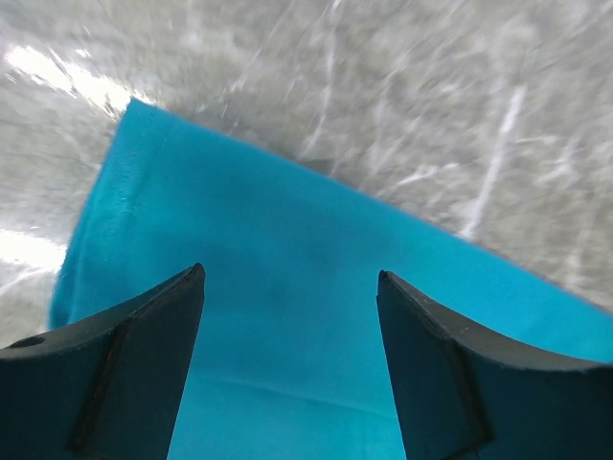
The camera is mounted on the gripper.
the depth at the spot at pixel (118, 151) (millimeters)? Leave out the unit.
165
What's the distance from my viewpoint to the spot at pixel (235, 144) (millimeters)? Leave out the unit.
181
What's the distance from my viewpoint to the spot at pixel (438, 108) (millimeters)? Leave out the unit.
215
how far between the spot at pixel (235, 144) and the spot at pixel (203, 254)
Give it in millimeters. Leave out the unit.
56
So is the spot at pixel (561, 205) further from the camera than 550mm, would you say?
nope
